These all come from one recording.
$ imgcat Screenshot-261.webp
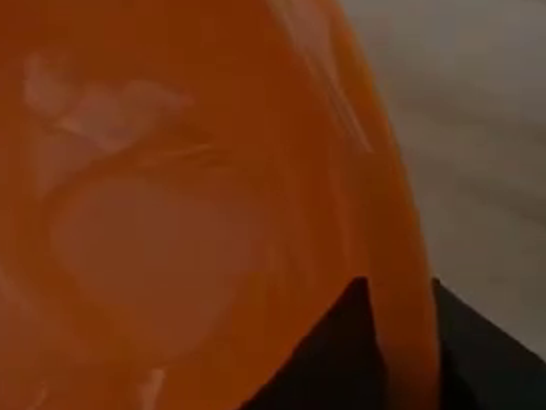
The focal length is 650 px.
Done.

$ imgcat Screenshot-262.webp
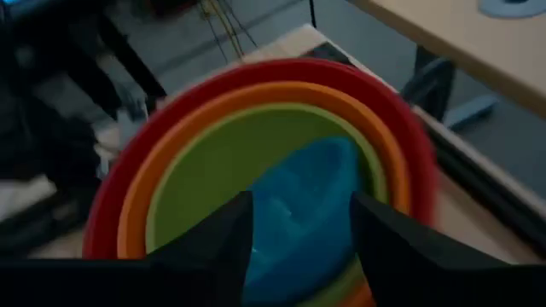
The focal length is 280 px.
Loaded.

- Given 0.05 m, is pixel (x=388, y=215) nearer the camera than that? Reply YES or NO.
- NO.
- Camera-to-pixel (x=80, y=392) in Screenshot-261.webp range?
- 0.15 m.
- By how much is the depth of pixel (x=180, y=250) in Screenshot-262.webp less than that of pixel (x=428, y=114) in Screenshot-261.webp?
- 0.12 m.
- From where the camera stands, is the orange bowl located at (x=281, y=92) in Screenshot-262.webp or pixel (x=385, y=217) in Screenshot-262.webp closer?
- Pixel (x=385, y=217) in Screenshot-262.webp.
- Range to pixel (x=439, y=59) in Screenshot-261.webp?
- 0.18 m.
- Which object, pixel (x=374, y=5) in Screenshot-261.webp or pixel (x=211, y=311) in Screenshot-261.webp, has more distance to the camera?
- Pixel (x=374, y=5) in Screenshot-261.webp.
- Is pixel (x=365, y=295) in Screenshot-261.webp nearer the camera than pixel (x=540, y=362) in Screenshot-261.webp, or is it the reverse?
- Pixel (x=540, y=362) in Screenshot-261.webp.
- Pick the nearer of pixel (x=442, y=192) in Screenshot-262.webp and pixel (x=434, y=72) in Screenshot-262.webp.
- Pixel (x=442, y=192) in Screenshot-262.webp.
